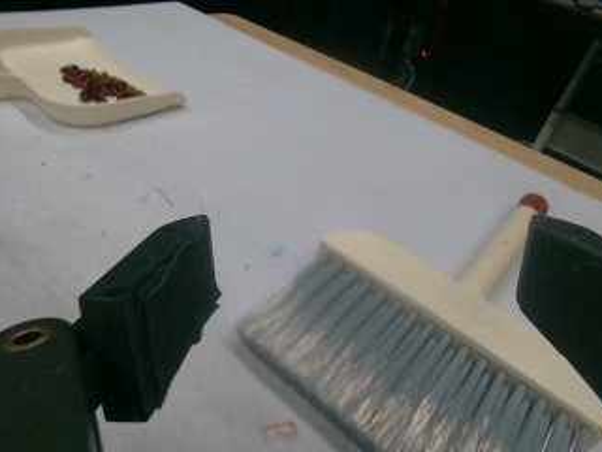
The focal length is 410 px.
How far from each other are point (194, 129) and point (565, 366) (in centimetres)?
30.7

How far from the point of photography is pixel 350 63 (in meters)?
1.59

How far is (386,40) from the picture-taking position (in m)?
1.61

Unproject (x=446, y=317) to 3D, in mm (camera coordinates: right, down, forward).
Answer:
(72, 45, 197)

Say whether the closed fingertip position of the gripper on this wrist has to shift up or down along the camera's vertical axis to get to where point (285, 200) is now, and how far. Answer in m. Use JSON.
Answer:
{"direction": "up", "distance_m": 0.024}

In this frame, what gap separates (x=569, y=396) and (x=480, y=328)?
4.5cm

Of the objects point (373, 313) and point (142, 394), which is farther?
point (373, 313)

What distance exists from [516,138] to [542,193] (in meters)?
1.44

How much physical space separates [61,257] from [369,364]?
0.17 meters

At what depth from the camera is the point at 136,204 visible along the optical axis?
0.876 ft

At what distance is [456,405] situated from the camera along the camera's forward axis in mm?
173

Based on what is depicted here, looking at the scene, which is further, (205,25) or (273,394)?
(205,25)

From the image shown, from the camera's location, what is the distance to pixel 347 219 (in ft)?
0.94

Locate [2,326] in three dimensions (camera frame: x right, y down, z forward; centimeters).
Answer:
(-13.3, 4.5, 19.3)

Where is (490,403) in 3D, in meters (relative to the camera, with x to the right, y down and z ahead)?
(0.083, 0.078, 0.172)

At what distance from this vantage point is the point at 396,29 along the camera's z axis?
1.70 meters

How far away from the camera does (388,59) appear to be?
5.722 feet

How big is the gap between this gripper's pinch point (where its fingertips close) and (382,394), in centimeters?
9.3

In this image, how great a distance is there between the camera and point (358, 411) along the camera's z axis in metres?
0.17

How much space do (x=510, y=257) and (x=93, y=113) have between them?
31.5 cm

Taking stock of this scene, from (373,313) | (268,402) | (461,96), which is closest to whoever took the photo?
(268,402)

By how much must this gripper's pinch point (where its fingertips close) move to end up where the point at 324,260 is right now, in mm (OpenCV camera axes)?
(-5, 13, 115)

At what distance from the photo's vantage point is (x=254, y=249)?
0.25m

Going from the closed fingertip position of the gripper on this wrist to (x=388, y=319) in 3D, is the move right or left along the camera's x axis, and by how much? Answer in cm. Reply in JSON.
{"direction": "right", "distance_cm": 2.6}

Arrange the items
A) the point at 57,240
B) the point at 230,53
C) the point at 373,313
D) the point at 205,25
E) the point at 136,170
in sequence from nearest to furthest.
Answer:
the point at 373,313 → the point at 57,240 → the point at 136,170 → the point at 230,53 → the point at 205,25

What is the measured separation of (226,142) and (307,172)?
0.07 m

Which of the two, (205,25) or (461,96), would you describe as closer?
(205,25)
